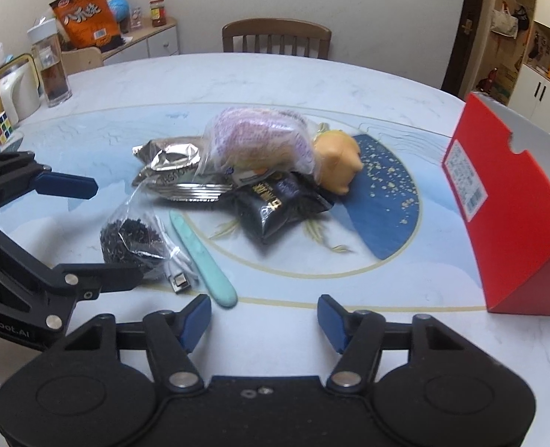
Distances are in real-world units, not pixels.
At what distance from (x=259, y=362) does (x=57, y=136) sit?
1.435 feet

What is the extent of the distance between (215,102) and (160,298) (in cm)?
30.4

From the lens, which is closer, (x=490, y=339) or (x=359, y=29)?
(x=490, y=339)

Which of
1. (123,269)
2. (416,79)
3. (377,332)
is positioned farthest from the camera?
(416,79)

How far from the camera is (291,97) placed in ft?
1.29

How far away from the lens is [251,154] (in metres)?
0.19

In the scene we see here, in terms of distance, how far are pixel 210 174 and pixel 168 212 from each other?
5.9cm

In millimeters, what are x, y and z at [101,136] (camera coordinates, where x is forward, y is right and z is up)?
(311, -235, 122)

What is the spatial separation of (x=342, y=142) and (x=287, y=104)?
186 millimetres

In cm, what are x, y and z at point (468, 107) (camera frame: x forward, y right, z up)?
(23.5, 21.7, 13.3)

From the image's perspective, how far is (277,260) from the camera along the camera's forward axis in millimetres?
199

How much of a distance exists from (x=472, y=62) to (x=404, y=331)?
10.943 ft

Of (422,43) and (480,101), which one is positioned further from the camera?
(422,43)

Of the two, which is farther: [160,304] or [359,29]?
[359,29]

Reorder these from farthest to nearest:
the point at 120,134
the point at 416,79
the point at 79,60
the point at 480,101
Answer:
1. the point at 416,79
2. the point at 79,60
3. the point at 120,134
4. the point at 480,101

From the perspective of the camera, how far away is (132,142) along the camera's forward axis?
0.982 ft

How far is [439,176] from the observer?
290mm

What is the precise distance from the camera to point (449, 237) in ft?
0.74

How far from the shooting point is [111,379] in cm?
4.8

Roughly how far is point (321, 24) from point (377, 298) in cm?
121.4

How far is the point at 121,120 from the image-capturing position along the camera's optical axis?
341 mm

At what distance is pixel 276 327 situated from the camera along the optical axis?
16.6 cm

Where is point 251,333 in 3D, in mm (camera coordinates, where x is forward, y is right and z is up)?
(162, -14, -68)
